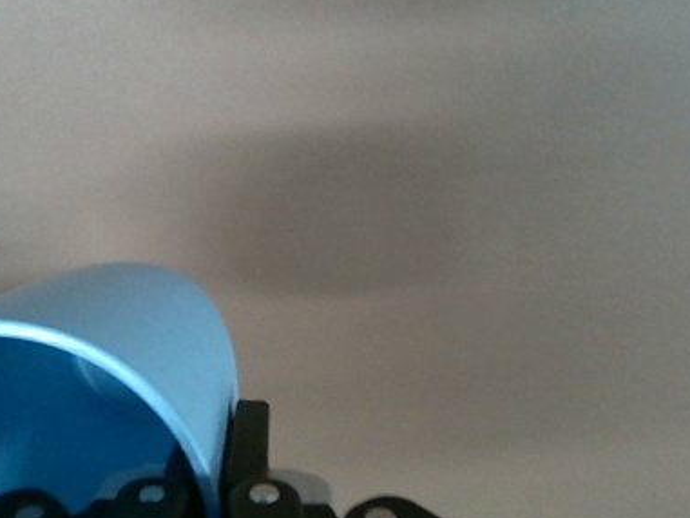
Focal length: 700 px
Find the distance between point column 457, row 341 and the camera.
A: 183 mm
B: 362 mm
B
Less than 200 mm from the camera: is that where point column 201, row 116 is?
A: Yes
B: No
B
How far back from the lens is point column 15, row 67?
A: 130 mm
B: 1176 mm
C: 564 mm
D: 271 mm
D
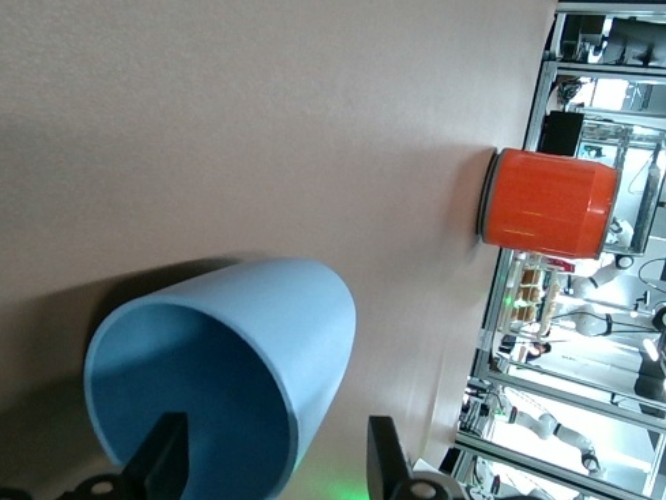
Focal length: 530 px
Find the distance between point column 331, row 33 and the camera.
A: 747 mm
B: 293 mm
C: 467 mm
B
Less than 500 mm from the camera: is that where point column 505, row 226 is?
A: Yes
B: No
B
How far back from the lens is point column 604, row 2?
A: 802 mm
B: 328 mm
C: 1253 mm
D: 513 mm
C
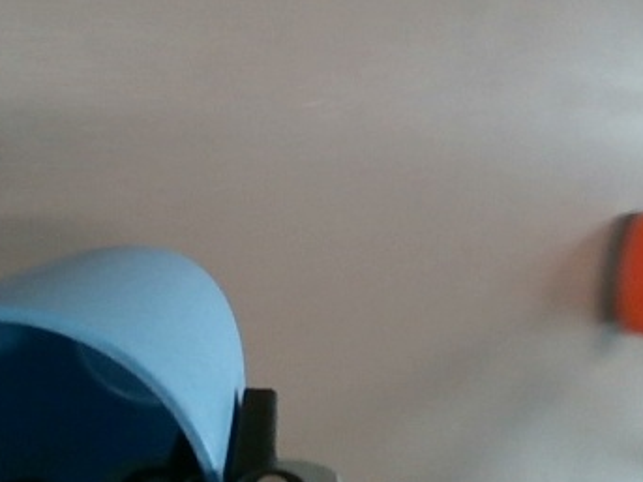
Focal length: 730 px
Find the distance between point column 231, row 370 and the camera.
A: 266 mm
B: 154 mm
B
Less than 300 mm from the camera: is that where point column 85, row 462 is?
A: Yes
B: No
A
How far back from the lens is point column 634, row 201?
A: 417 mm
B: 1893 mm
C: 690 mm
D: 1143 mm
D
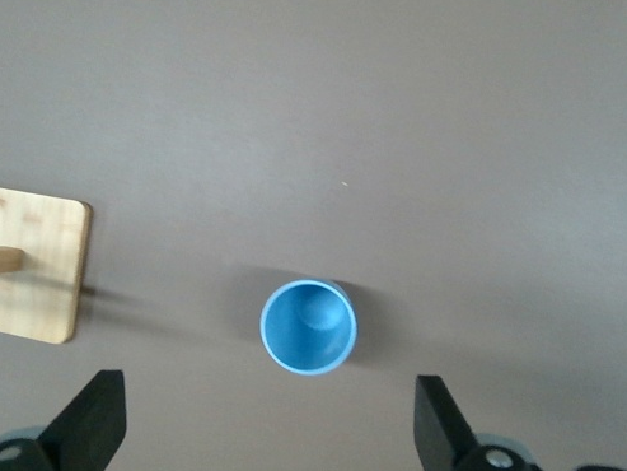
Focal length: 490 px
Find the distance between point column 385, row 33 and the camera.
A: 1106 mm
B: 499 mm
C: 1647 mm
D: 743 mm
B
Less than 1000 mm from the camera: is that where point column 454, row 252 is?
A: Yes
B: No
A
How far back from the lens is point column 552, row 247?
A: 791 mm
B: 302 mm
C: 489 mm
D: 1281 mm
C
